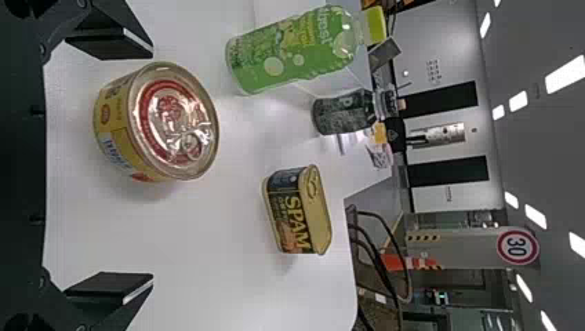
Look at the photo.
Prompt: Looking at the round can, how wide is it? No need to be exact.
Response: 76 millimetres wide.

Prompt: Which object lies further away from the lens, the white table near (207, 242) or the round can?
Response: The white table, by depth.

